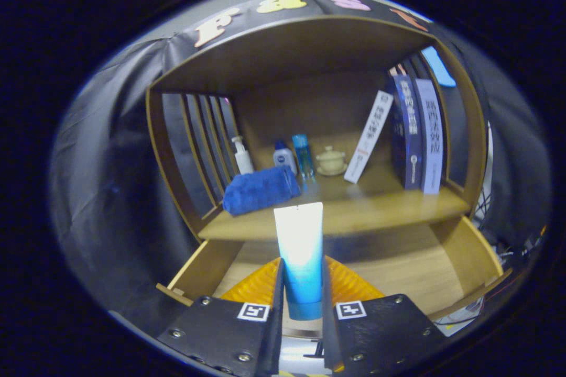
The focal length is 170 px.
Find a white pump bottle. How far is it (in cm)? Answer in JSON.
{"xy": [242, 156], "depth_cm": 47.3}
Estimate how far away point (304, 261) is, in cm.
12.7
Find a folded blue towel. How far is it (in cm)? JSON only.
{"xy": [261, 189], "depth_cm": 34.6}
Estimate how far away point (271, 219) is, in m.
0.315
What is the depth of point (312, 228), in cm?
13.2
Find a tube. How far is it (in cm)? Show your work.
Position in the image: (300, 251)
Edges: (283, 262), (323, 261)
Size in pixels = √((323 - 283)² + (262 - 261)²) = 40 px
True size ≈ 3.2 cm
Depth = focal length · true size / size in pixels = 170 · 3.2 / 40 = 13.6 cm
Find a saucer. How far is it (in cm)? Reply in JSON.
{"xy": [324, 173], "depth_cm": 46.6}
